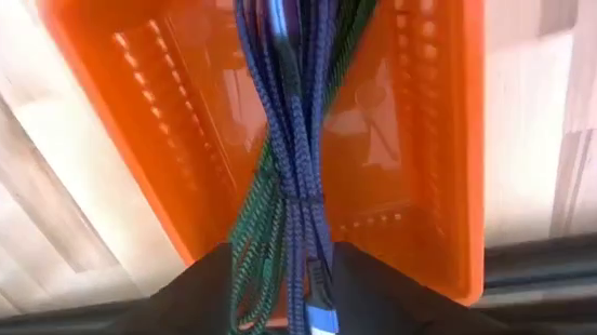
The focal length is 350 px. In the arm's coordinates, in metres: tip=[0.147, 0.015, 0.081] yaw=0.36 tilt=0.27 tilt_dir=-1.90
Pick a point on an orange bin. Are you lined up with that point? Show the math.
Orange bin: pixel (168, 130)
Spot straight below the gripper: (291, 212)
Offset right in the image ≈ -0.053 m
Offset up in the image ≈ 0.020 m
Image right, in the arm's axes = (cos(yaw), sin(yaw)) = (cos(0.36), sin(0.36)) = (0.936, 0.352)
Image up, in the arm's axes = (-sin(yaw), cos(yaw)) = (-0.352, 0.936)
Move = offset right × image right + offset up × image up = -0.053 × (0.936, 0.352) + 0.020 × (-0.352, 0.936) = (-0.057, 0.000) m
Target = tip + move = (0.147, 0.015) + (-0.057, 0.000) = (0.090, 0.015) m
Length of the move = √((-0.057)² + 0.000²) = 0.057 m
Lined up (within 0.02 m)? 0.057 ≥ 0.02, so no
